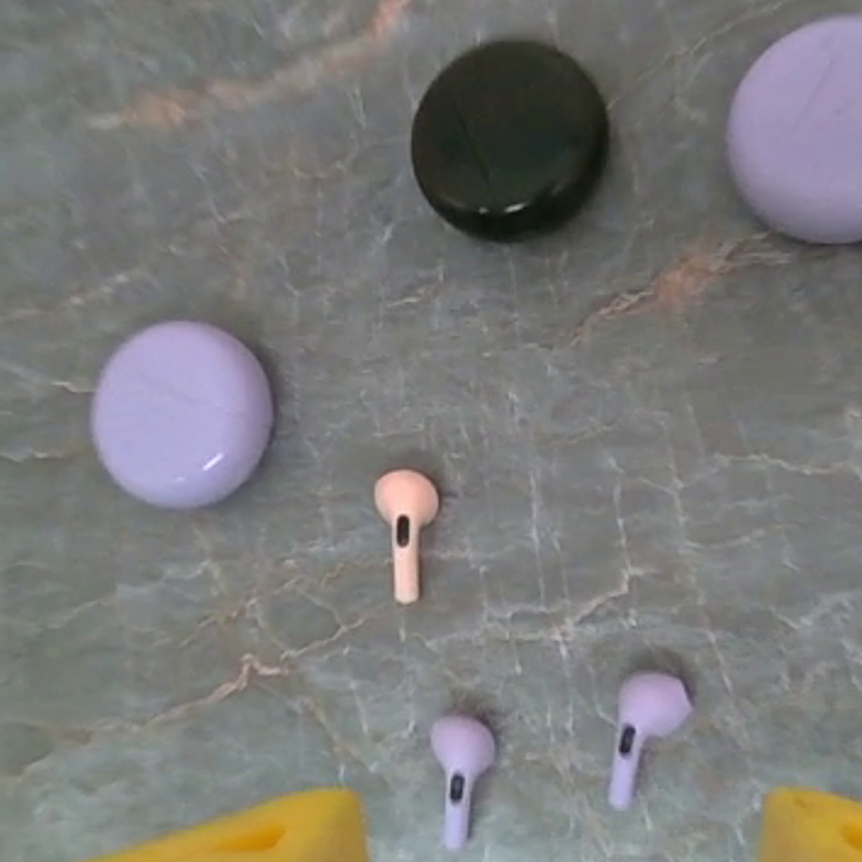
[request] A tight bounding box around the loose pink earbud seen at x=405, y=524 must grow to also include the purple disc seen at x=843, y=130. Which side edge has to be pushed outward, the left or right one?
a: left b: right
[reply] b
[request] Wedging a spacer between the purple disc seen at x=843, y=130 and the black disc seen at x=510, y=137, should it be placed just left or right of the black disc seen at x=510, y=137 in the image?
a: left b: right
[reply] b
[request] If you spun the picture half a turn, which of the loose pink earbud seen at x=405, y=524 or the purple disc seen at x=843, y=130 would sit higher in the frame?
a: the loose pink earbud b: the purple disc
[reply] a
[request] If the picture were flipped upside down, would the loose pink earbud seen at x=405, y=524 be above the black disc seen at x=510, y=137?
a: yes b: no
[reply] a
